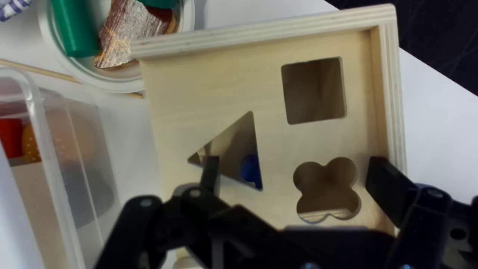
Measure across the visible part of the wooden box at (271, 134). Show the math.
Physical size ≈ 13.2 cm
Endpoints: (157, 151), (402, 116)
Size in the image = √((402 − 157)² + (151 − 116)²) = 247 px
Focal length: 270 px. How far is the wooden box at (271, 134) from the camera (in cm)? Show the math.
Depth = focal length × physical size / size in the image = 270 × 13.2 / 247 = 14.4 cm
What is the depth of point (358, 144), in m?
0.153
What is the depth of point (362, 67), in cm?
14.5
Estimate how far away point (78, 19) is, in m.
0.252
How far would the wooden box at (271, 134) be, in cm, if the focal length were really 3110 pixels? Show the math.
Depth = focal length × physical size / size in the image = 3110 × 13.2 / 247 = 166.2 cm
